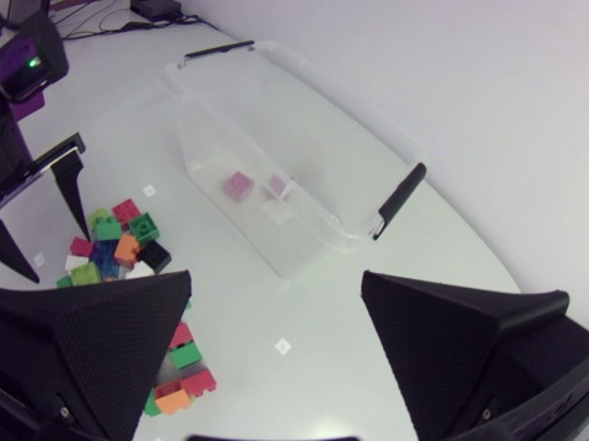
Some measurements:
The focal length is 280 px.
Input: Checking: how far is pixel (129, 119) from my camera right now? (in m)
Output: 0.427
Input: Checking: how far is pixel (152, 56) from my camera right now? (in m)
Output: 0.554
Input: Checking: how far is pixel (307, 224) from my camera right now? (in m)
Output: 0.210
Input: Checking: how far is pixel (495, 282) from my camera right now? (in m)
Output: 0.472
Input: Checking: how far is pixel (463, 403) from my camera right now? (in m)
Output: 0.044
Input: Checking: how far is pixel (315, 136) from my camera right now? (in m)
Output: 0.385
